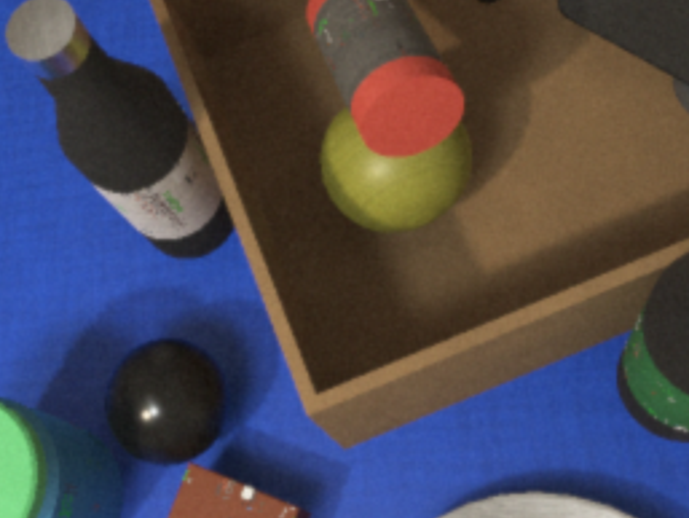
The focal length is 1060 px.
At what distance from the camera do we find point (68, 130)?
0.471m

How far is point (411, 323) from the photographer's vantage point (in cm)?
59.1

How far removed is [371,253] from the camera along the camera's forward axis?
0.605m

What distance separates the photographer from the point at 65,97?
1.446 ft

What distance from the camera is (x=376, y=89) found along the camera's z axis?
48.6cm

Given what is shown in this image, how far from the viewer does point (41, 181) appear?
25.58 inches

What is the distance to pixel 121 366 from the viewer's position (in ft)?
1.805
